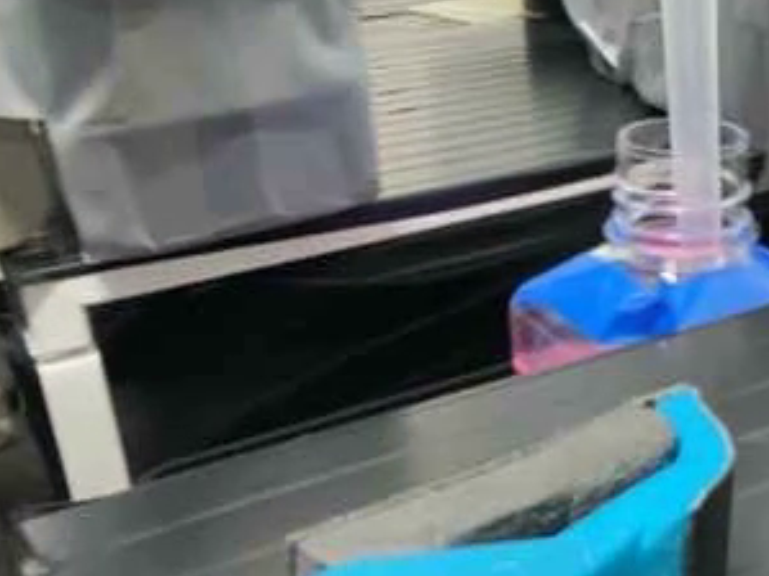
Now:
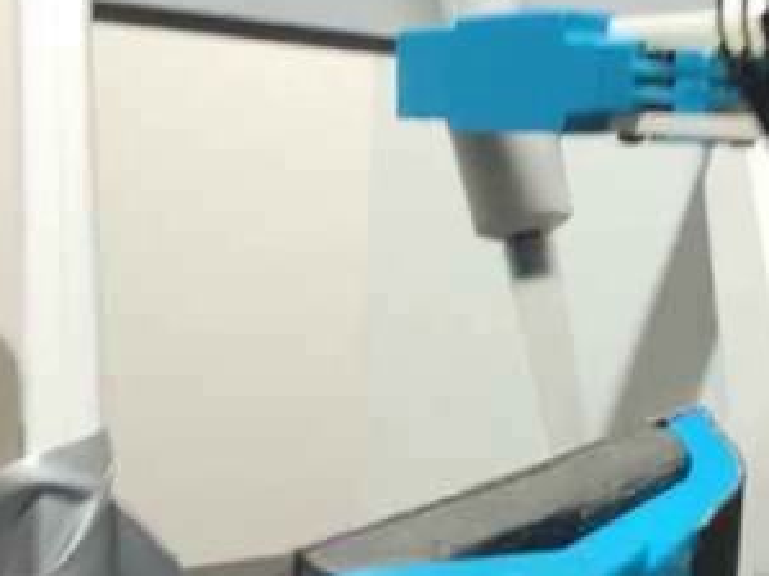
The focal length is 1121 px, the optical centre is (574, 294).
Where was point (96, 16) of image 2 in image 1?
out of view
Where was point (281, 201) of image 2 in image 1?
out of view
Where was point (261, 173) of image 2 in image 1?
out of view
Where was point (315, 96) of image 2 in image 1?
out of view
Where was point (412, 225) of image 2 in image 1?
out of view
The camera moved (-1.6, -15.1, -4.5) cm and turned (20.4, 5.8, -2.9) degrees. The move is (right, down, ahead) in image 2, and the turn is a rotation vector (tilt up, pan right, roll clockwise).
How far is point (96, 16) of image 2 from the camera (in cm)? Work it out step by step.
Match in image 1: out of view, so can't triangulate
Depth by eye: about 36.1 cm
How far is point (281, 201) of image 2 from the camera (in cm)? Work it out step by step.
Match in image 1: out of view, so can't triangulate
Depth by eye: about 94.4 cm
